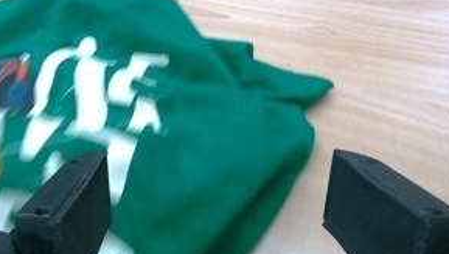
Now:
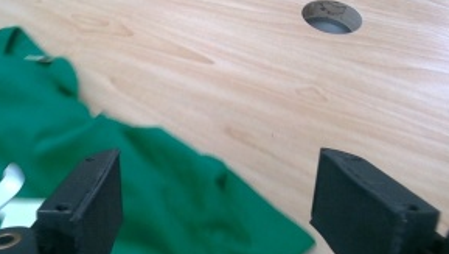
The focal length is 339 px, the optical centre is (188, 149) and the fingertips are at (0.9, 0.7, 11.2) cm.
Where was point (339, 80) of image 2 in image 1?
[346, 17]
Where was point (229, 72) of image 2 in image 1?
[244, 22]
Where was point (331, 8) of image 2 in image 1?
out of view
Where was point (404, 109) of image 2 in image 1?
[411, 33]
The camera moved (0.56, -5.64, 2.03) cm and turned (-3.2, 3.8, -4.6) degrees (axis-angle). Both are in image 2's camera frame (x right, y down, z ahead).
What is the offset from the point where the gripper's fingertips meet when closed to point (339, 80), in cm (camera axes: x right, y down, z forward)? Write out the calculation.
Match in image 1: (346, 17)
Lens distortion: small
Without the rotation = (346, 17) rotated by (3.2, -3.8, 4.6) degrees = (333, 11)
Parallax in y = 11 - 80 = -69 px
Pixels from centre = 11 - 149 = -138 px
Depth = (focal length * move down - pixels from centre * move ahead) / parallax = (339 * (-5.64) - (-138) * 2.03) / (-69) = (-1911.96 - (-280.14)) / (-69) = -1631.82 / (-69) = 23.6 cm
Right of the camera = (x - centre x) * depth / focal length = (339 - 188) * 23.6 / 339 = 10.5 cm
Down from the camera = (y - centre y) * depth / focal length = (80 - 149) * 23.6 / 339 = -4.8 cm
From the fingertips = (right, down, depth) - fingertips = (10.5, -4.8, 23.6) - (0.9, 0.7, 11.2) = (9.6, -5.5, 12.4) cm
Between the fingers? no
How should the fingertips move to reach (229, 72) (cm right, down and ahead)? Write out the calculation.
Match in image 1: (244, 22)
Lens distortion: small
Without the rotation = (244, 22) rotated by (3.2, -3.8, 4.6) degrees = (233, 5)
Parallax in y = 5 - 72 = -67 px
Pixels from centre = 5 - 149 = -144 px
Depth = (focal length * move down - pixels from centre * move ahead) / parallax = (339 * (-5.64) - (-144) * 2.03) / (-67) = (-1911.96 - (-292.32)) / (-67) = -1619.64 / (-67) = 24.2 cm
Right of the camera = (x - centre x) * depth / focal length = (229 - 188) * 24.2 / 339 = 2.9 cm
Down from the camera = (y - centre y) * depth / focal length = (72 - 149) * 24.2 / 339 = -5.5 cm
From the fingertips = (right, down, depth) - fingertips = (2.9, -5.5, 24.2) - (0.9, 0.7, 11.2) = (2.0, -6.2, 13.0) cm
Between the fingers? no
